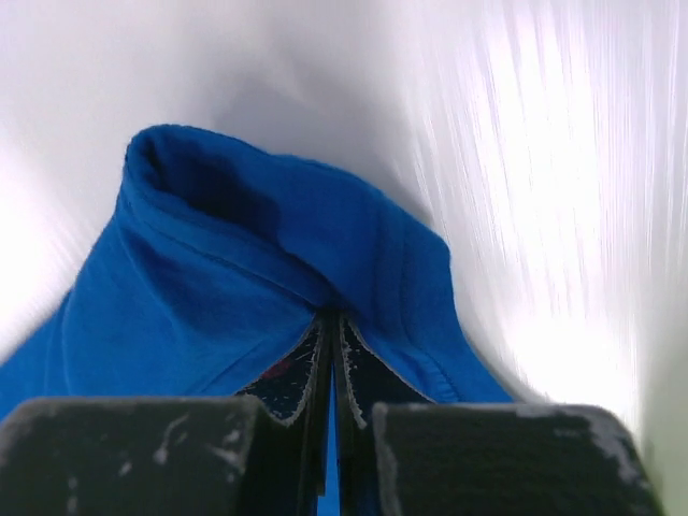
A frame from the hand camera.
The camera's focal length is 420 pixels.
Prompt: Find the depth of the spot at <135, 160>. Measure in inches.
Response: 4.7

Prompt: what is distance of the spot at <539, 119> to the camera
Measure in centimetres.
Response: 11.3

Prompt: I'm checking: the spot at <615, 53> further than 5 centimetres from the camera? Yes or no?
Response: Yes.

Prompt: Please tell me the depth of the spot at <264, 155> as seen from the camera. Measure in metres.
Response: 0.122

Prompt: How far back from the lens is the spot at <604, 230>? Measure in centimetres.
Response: 12.5

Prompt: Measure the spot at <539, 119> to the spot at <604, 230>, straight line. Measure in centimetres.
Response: 4.0

